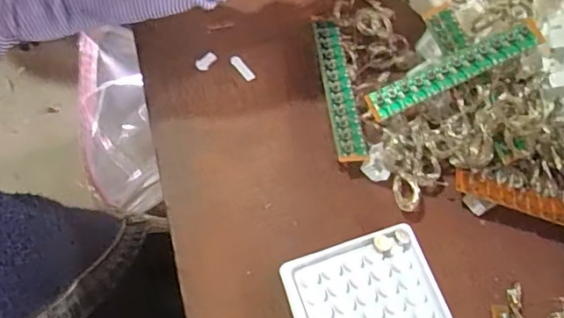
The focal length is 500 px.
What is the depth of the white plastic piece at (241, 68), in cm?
39.2
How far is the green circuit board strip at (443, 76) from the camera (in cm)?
36.2
